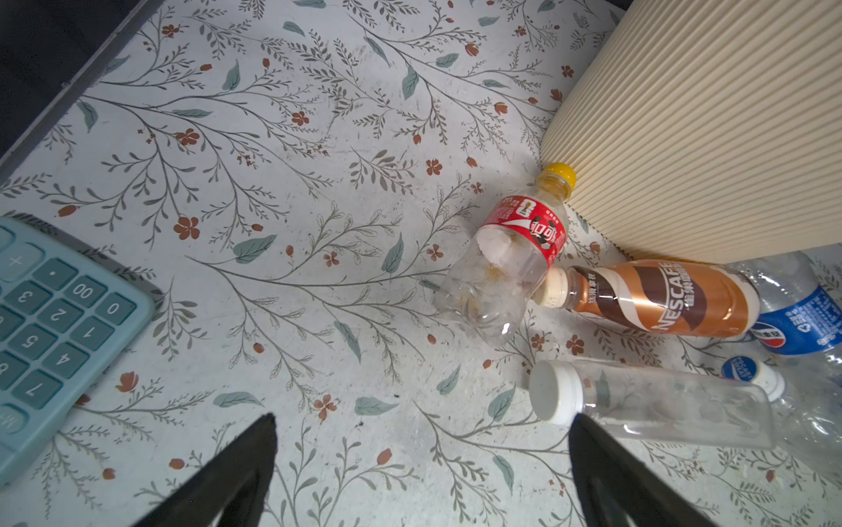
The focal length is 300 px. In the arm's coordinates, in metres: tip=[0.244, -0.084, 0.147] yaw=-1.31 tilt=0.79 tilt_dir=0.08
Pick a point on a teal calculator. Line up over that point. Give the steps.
Teal calculator: pixel (74, 312)
Where the gripper would land: (385, 394)
Error right in the image ≈ -0.199 m
Error up in the image ≈ 0.050 m
Image right, in the arm's axes = (cos(yaw), sin(yaw)) = (cos(-1.31), sin(-1.31)) = (0.258, -0.966)
Image up, in the arm's axes = (-sin(yaw), cos(yaw)) = (0.966, 0.258)
Move = error right × image right + error up × image up = -0.199 × (0.258, -0.966) + 0.050 × (0.966, 0.258) = (-0.003, 0.205) m
Goal = tip + move = (0.244, -0.084) + (-0.003, 0.205) = (0.241, 0.121) m
Distance to move = √((-0.003)² + 0.205²) = 0.205 m
Lined up before the move (within 0.02 m)? 0.205 ≥ 0.02, so no
